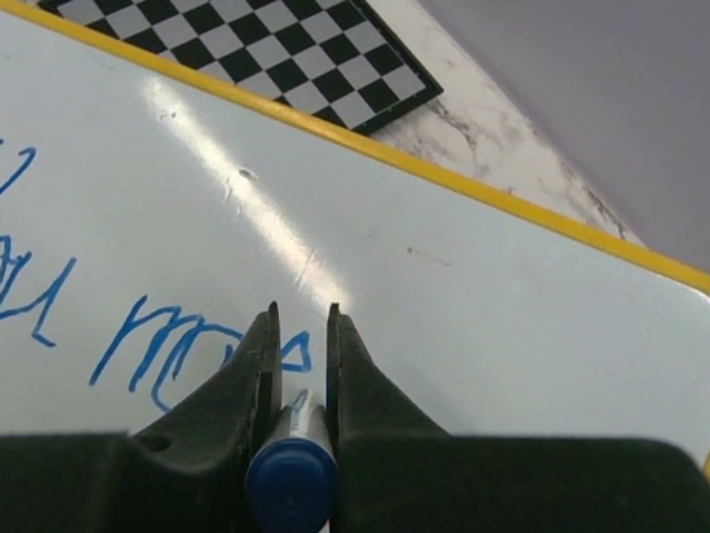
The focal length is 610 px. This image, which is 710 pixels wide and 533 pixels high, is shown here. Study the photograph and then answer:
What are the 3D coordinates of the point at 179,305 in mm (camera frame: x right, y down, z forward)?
(-62, 14, 213)

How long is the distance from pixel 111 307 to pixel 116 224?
0.102 feet

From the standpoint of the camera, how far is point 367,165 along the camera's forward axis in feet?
0.72

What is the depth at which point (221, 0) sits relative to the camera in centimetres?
65.8

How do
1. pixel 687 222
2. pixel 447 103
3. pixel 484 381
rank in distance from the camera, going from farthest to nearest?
1. pixel 447 103
2. pixel 687 222
3. pixel 484 381

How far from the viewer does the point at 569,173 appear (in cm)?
68.8

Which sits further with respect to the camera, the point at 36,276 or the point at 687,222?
the point at 687,222

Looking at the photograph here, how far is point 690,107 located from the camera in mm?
553

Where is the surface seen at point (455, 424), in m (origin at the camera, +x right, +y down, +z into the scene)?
(0.032, 0.051, 0.199)

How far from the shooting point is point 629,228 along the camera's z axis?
679 millimetres

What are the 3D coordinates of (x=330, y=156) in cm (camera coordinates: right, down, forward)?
(-0.9, -4.0, 22.0)

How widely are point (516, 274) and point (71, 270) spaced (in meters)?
0.16

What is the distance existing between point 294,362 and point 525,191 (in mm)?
521

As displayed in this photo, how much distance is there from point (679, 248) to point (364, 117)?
14.34 inches

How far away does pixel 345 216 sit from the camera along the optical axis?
214 mm

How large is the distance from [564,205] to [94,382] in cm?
57.2

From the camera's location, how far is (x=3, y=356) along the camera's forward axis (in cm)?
21.3

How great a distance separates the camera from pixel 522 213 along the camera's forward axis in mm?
213

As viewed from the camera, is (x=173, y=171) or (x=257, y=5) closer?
(x=173, y=171)

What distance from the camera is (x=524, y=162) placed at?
681mm

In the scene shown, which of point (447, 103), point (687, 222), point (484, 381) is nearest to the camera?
point (484, 381)

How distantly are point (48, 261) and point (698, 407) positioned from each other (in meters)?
0.23

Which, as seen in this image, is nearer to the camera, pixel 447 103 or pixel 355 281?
pixel 355 281
